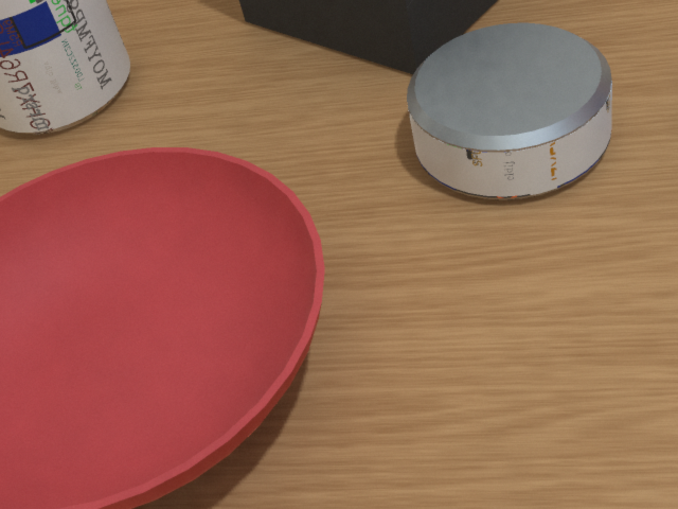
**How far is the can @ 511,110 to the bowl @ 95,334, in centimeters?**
19.2 centimetres or so.

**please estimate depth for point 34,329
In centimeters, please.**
41.8 centimetres.

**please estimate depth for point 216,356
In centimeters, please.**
39.0 centimetres from the camera.

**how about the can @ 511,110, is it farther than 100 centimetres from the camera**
No

